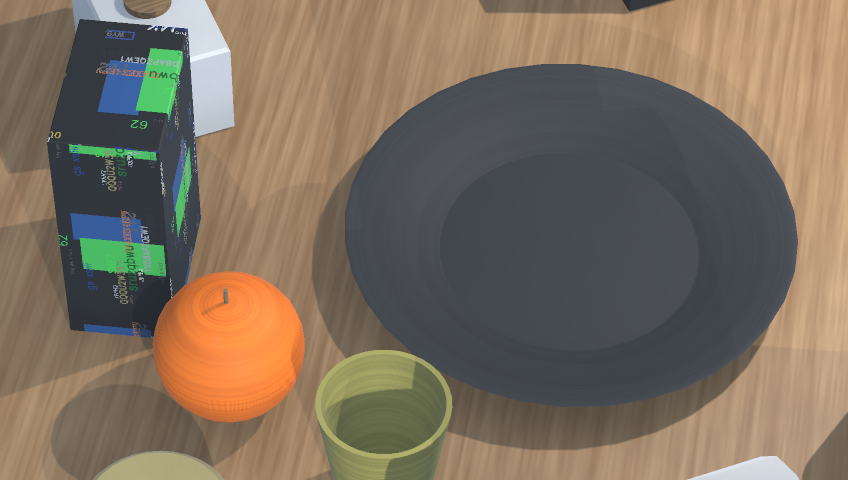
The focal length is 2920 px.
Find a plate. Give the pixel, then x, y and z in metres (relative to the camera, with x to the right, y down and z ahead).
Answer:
(571, 235), at (0.087, -0.003, 1.716)

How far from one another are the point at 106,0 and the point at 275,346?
0.923 feet

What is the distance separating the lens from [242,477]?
5.261ft

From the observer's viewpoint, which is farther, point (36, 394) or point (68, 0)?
point (68, 0)

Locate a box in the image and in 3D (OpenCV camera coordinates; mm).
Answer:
(125, 175), at (-160, -35, 1561)

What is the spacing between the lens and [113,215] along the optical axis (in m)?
1.587

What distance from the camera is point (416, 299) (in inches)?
65.82

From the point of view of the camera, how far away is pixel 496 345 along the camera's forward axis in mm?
1656

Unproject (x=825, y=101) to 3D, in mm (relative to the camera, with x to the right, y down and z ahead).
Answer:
(247, -85, 1794)

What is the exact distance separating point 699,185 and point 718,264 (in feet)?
0.200

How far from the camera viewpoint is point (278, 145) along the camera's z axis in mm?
1765

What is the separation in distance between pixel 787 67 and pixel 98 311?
465mm

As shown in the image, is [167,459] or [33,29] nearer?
[167,459]

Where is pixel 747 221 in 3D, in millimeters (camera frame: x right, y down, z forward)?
(190, -11, 1711)

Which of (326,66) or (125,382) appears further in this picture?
(326,66)

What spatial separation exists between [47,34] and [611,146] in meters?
0.362

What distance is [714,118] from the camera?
5.752 ft

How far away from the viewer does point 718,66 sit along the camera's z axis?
1813 millimetres

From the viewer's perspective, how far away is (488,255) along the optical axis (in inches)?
67.12
